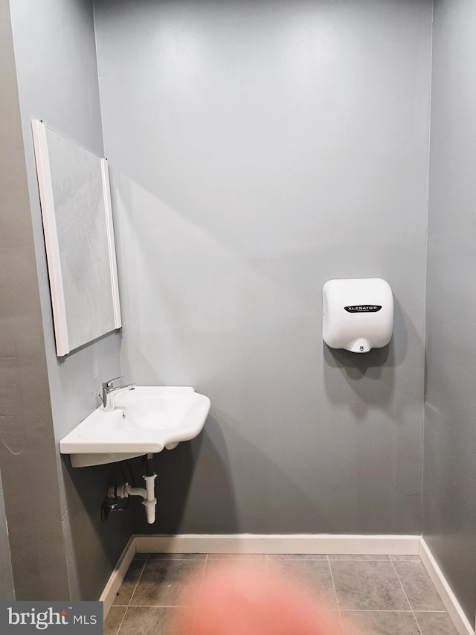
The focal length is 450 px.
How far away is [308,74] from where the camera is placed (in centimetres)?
201

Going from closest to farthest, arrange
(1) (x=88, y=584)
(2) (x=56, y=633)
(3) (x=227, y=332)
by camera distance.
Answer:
(2) (x=56, y=633), (1) (x=88, y=584), (3) (x=227, y=332)

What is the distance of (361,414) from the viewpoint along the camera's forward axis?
7.16 ft

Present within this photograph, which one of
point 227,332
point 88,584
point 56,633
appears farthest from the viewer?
point 227,332

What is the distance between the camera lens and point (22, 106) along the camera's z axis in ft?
4.57

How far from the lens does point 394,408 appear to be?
85.6 inches

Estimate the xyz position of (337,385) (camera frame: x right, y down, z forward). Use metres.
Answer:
(0.48, 0.33, 2.17)

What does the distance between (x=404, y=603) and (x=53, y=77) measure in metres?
2.54

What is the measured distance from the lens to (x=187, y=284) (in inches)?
84.7

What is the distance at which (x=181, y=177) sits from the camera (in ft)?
6.88

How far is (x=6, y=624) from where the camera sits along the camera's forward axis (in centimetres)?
146

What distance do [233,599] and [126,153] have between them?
6.85ft

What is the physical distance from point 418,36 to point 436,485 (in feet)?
6.61

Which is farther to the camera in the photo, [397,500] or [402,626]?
[397,500]

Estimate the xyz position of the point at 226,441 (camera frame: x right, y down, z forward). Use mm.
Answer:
(-58, 620, 2227)

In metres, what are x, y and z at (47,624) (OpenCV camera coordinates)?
(-0.63, 1.01, 1.47)

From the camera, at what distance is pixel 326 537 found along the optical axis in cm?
225

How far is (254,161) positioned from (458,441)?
1490mm

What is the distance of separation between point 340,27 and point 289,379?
161 cm

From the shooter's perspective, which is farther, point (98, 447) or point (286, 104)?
point (286, 104)

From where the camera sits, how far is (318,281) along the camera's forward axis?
2.12m

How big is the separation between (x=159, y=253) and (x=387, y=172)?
1125mm

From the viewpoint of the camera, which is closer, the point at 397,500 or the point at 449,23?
the point at 449,23
